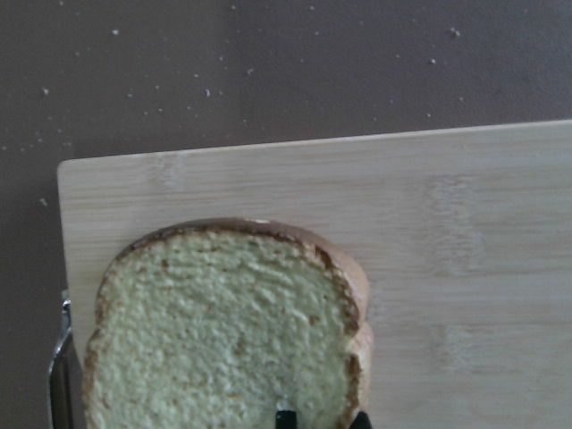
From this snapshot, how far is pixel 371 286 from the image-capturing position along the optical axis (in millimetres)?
146

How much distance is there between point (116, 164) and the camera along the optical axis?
15.3 centimetres

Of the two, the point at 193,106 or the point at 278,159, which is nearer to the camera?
the point at 278,159

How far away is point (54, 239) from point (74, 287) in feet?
0.189

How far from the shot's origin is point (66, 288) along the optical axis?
0.655 feet

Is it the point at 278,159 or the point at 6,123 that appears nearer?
the point at 278,159

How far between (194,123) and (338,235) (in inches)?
3.37

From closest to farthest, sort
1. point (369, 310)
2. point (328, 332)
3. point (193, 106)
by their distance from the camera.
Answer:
point (328, 332)
point (369, 310)
point (193, 106)

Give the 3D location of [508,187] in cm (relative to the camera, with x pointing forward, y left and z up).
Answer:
(14.1, -7.6, 0.9)

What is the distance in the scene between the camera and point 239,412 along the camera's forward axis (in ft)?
0.424

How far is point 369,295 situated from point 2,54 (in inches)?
7.92

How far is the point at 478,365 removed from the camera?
0.145m

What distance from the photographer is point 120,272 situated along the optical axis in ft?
0.444

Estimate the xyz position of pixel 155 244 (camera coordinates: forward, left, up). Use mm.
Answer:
(134, 43, -10)

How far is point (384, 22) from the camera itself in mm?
171

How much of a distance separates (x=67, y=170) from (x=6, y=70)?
8.2 cm

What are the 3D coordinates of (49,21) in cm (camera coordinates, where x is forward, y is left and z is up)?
(19.1, 11.0, 8.9)

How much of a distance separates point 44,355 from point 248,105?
158 millimetres

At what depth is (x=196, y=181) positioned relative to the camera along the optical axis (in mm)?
149

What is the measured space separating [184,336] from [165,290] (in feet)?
0.052

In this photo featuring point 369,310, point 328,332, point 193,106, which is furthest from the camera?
point 193,106

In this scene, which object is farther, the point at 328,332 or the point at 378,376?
the point at 378,376

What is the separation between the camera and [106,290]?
13.6cm
